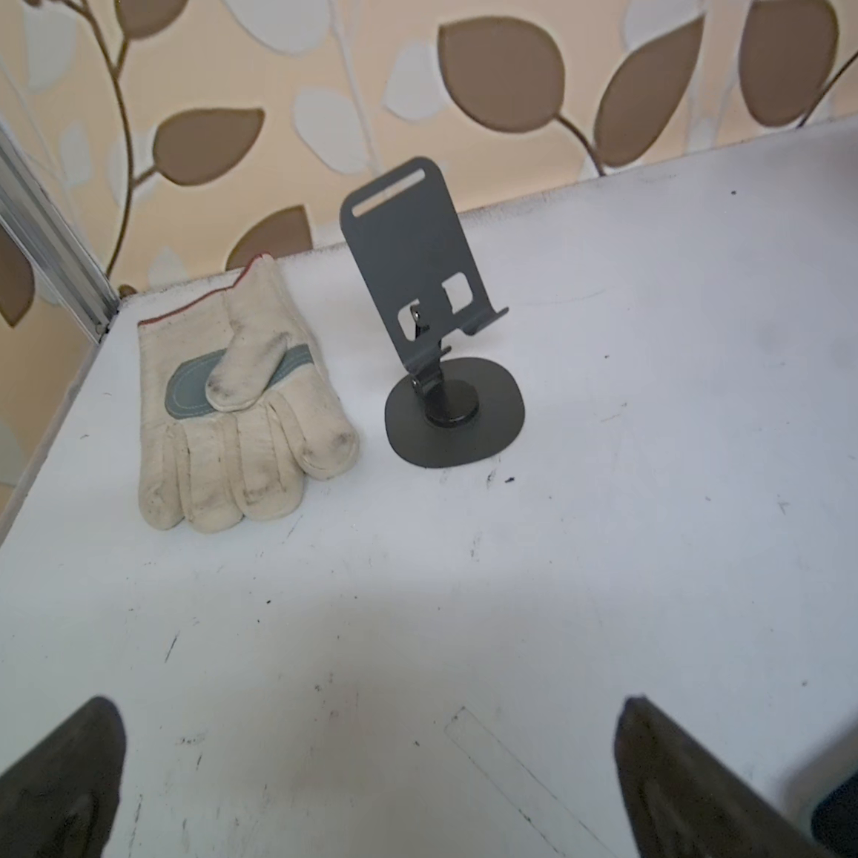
Only counting the approach direction, the work glove is forward of the fingertip plane by 0.236 m.
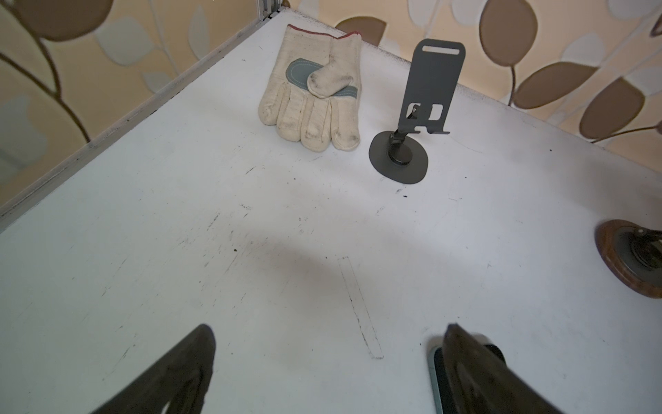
Only counting the approach direction, the thin grey metal stand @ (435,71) is forward of the fingertip plane by 0.209 m.
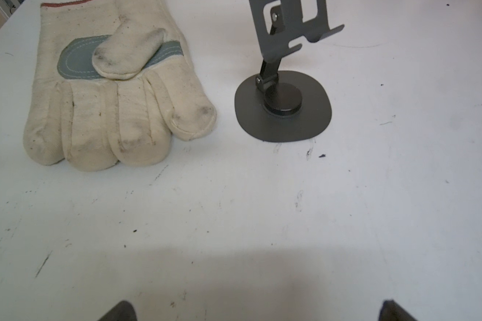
Only counting the approach direction, the work glove @ (113,82) is forward of the fingertip plane by 0.151 m.
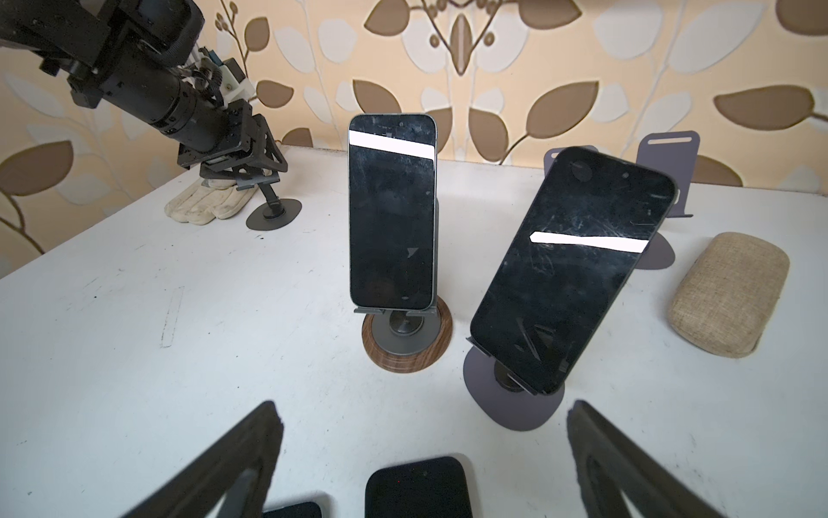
Only counting the approach direction, the wood-rimmed phone stand @ (406,346) is forward of the fingertip plane by 0.150 m.
